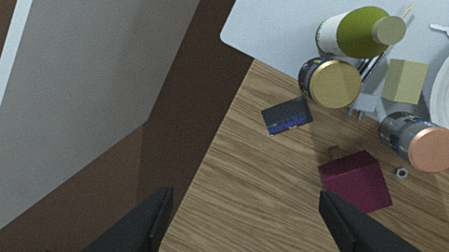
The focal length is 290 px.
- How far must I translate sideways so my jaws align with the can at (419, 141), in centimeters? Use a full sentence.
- To line the gripper up with the can at (419, 141), it needs to move 27.3 centimeters right.
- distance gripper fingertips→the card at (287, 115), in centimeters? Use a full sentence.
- From the end effector fingertips to the card at (287, 115) it is 41.6 centimeters.
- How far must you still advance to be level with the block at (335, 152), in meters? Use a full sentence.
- In the gripper's forward direction, the gap from the tips to the block at (335, 152) measures 0.375 meters.
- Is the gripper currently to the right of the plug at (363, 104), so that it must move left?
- nope
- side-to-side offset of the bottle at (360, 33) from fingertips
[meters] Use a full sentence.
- The side offset from the fingertips to the bottle at (360, 33) works out to 0.146 meters right.
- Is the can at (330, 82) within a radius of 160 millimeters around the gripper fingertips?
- nope
